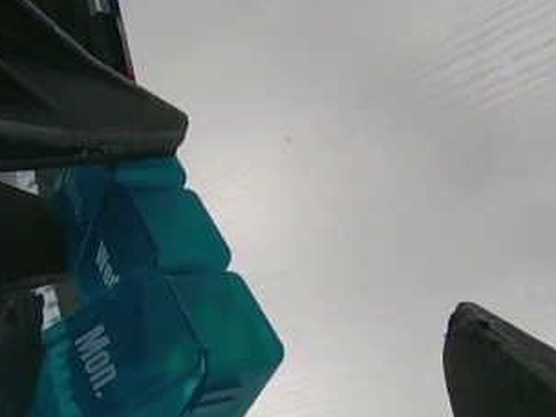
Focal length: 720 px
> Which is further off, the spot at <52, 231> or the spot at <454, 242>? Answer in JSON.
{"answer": "spot at <454, 242>"}
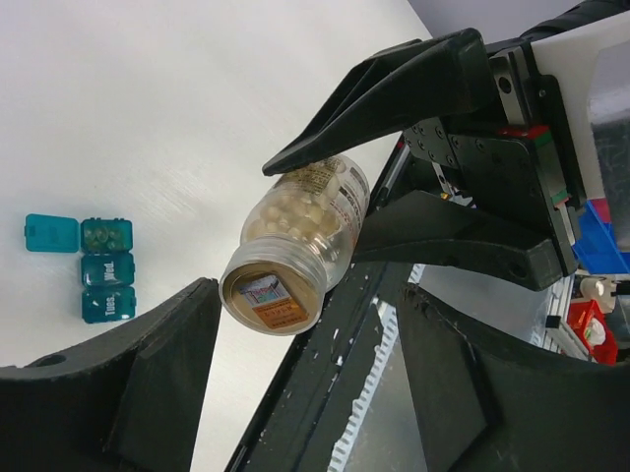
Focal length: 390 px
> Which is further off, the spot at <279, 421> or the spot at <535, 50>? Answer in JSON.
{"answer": "spot at <279, 421>"}
